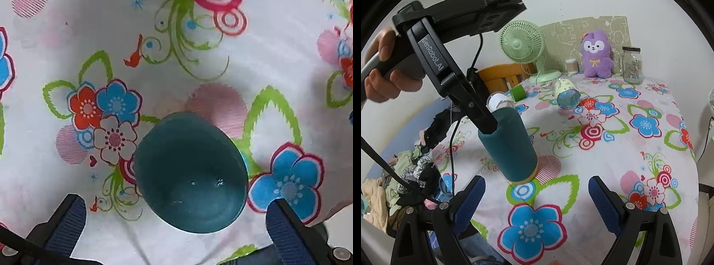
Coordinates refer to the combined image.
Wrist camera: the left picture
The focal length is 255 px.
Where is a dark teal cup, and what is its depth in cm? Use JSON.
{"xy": [191, 174], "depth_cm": 11.8}
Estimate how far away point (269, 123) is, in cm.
22.1
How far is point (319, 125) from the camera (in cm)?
21.9
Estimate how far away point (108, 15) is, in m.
0.216
